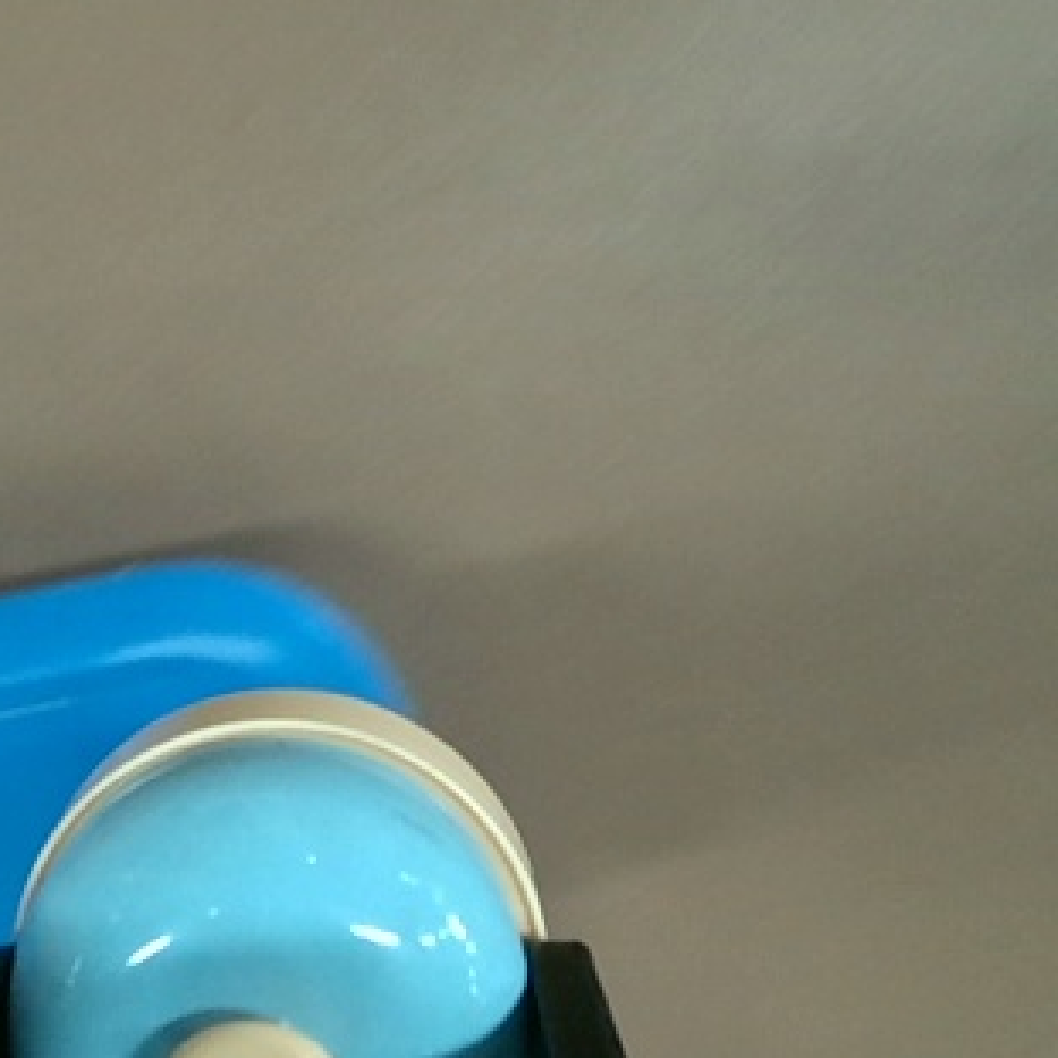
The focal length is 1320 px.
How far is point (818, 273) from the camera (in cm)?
23.7
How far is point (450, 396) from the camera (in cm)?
23.6
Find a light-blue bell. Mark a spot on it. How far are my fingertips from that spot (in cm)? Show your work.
Where the fingertips would meet: pixel (272, 1001), depth ≈ 16.4 cm
Light-blue bell: pixel (267, 1012), depth ≈ 12.8 cm
Forward = object depth - fingertip depth = 12.8 - 16.4 = -3.6 cm
Right of the fingertips ≈ 0.2 cm
Down from the fingertips ≈ -1.2 cm
Total distance = sqrt(forward^2 + right^2 + down^2) = sqrt((-3.6)^2 + 0.2^2 + (-1.2)^2) = 3.8 cm
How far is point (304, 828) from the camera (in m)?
0.14
